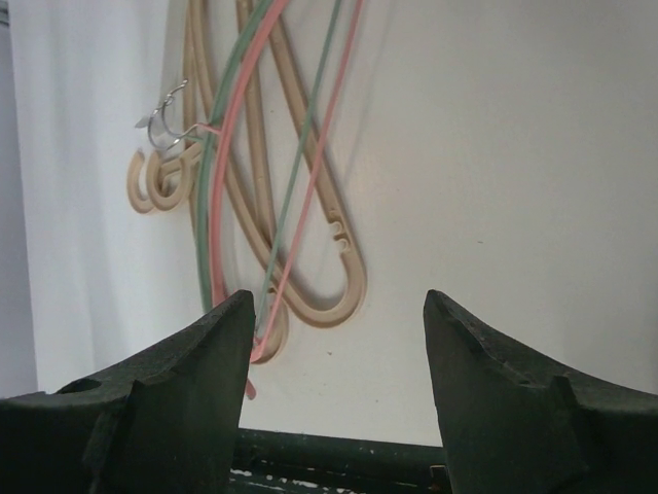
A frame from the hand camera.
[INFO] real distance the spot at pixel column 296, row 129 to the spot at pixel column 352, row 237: 10.5 cm
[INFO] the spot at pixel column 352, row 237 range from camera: 34.8 cm
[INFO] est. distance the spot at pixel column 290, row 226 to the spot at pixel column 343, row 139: 8.9 cm
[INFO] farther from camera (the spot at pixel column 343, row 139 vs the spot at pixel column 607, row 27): the spot at pixel column 343, row 139
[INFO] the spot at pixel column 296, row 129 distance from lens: 37.4 cm
